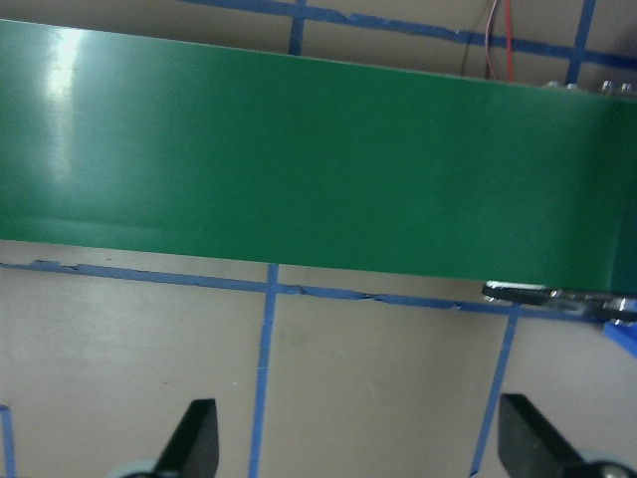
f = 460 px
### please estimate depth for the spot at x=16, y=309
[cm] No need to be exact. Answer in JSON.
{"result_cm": 42}

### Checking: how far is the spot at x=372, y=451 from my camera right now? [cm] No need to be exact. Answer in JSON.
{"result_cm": 48}

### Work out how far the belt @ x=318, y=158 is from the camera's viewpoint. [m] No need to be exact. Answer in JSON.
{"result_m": 0.33}

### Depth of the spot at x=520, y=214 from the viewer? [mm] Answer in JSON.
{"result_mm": 351}

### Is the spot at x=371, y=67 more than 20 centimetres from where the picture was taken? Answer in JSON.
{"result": true}

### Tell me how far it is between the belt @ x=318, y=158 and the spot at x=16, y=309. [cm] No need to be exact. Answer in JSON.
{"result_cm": 32}

